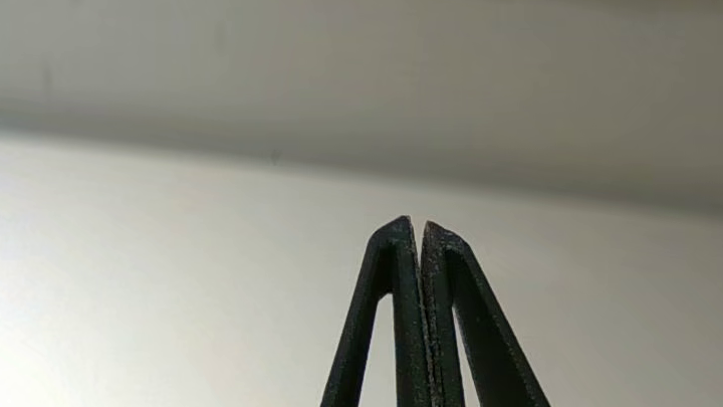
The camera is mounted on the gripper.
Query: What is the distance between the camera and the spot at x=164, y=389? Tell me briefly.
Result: The spot at x=164, y=389 has a depth from the camera of 30.9 cm.
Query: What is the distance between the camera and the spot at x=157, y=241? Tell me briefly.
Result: The spot at x=157, y=241 has a depth from the camera of 39.5 cm.
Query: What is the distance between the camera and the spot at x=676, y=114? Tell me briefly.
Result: The spot at x=676, y=114 has a depth from the camera of 43.6 cm.
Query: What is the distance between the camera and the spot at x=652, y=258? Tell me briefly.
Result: The spot at x=652, y=258 has a depth from the camera of 41.6 cm.
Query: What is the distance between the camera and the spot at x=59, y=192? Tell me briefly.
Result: The spot at x=59, y=192 has a depth from the camera of 42.6 cm.
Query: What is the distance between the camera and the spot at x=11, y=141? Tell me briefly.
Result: The spot at x=11, y=141 has a depth from the camera of 47.1 cm.
